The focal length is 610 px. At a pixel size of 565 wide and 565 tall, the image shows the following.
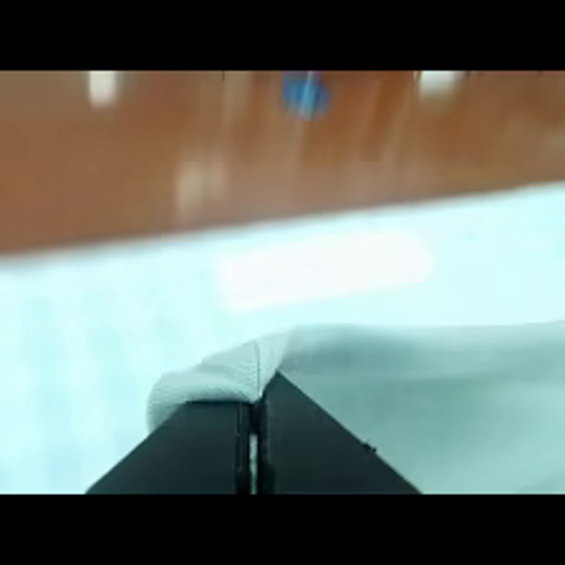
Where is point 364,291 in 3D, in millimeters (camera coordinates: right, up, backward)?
(146, 1, -872)

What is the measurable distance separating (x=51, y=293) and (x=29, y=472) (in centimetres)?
23.8

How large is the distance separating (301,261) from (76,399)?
37.3cm

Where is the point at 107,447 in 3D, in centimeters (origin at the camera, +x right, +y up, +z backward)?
(-17.1, -17.1, -66.4)

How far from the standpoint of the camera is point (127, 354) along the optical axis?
744mm

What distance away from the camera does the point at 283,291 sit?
0.848m

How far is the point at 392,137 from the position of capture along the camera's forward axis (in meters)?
0.962

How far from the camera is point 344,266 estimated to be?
89.1 centimetres

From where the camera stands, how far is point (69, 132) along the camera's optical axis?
78.7 centimetres

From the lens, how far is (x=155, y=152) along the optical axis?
2.766 ft

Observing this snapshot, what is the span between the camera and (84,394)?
2.297 feet

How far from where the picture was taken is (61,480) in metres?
0.632

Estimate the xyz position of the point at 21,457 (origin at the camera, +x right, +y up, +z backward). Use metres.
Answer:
(-0.255, -0.175, -0.640)

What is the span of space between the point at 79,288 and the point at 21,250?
0.331ft

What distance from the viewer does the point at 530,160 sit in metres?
1.058

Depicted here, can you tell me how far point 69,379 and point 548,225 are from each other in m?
0.807

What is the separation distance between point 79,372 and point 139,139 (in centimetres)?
32.6

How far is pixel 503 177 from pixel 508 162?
1.11 inches
